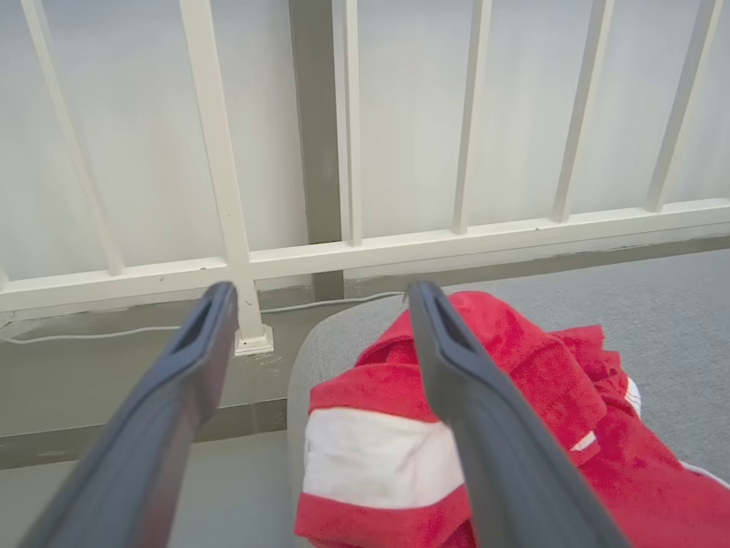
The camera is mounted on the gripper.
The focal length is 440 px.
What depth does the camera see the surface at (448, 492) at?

7 inches.

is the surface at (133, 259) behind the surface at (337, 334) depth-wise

Yes.

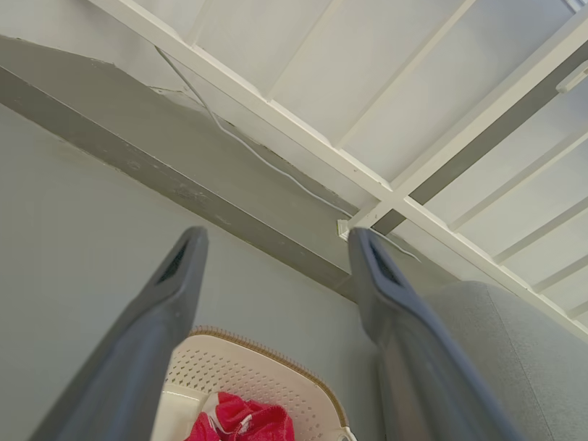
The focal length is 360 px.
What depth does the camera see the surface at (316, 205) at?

40 inches.

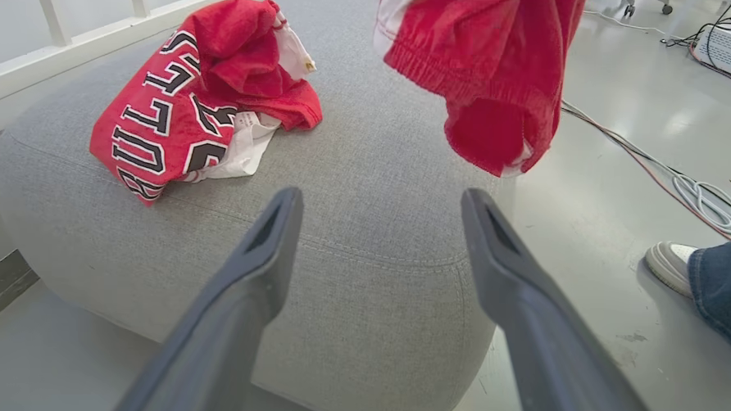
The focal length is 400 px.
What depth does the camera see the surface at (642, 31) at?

87 inches.

